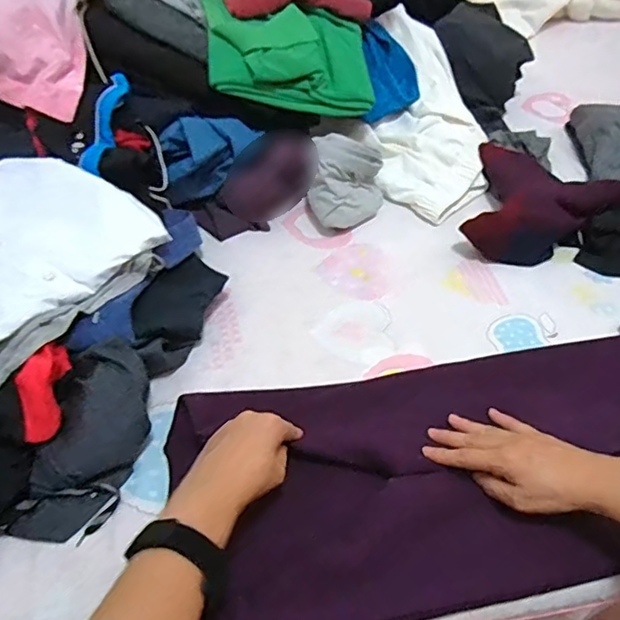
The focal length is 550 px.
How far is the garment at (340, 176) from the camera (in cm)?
73.6
